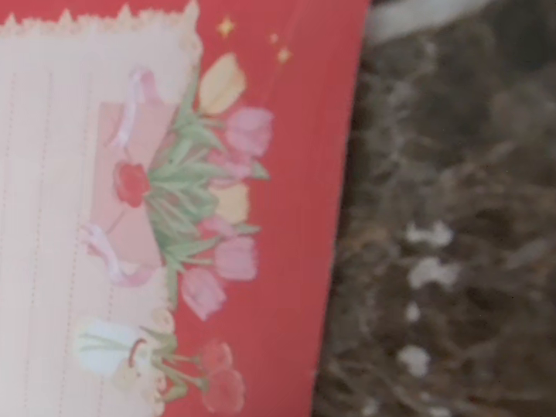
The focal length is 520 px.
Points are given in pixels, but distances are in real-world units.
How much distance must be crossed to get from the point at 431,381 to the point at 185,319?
0.040 metres

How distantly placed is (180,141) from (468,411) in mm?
59

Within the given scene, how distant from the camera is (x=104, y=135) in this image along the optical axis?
3.88 inches

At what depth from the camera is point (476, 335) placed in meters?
0.081

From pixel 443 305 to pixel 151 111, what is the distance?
56mm

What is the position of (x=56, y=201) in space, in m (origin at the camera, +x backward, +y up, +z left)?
(-0.101, 0.002, 0.045)

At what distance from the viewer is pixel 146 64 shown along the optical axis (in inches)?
3.77

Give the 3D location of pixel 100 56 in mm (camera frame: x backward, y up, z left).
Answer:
(-98, 27, 33)

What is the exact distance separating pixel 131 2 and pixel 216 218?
4.0 centimetres

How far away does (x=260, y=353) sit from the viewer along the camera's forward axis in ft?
0.292

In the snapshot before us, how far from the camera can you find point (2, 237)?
10.5cm

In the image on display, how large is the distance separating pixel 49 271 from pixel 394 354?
0.220 feet

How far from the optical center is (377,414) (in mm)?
85

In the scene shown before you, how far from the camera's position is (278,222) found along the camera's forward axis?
88 mm

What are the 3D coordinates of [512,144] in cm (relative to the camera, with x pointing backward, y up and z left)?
(-8.1, 0.7, -2.8)

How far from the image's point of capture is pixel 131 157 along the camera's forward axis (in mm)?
97

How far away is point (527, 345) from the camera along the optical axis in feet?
0.261
